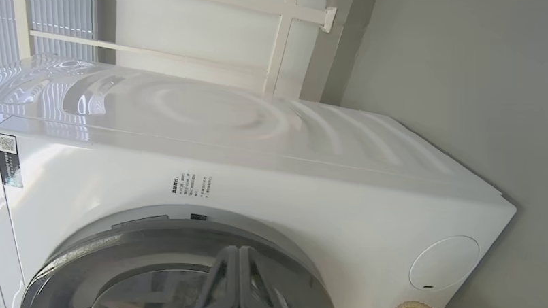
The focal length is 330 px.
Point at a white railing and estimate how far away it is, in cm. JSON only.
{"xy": [287, 9], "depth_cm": 102.4}
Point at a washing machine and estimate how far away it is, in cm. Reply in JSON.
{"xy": [100, 170], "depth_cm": 39.1}
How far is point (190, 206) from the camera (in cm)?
42.0
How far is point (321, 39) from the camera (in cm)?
108.4
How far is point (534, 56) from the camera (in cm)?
47.5
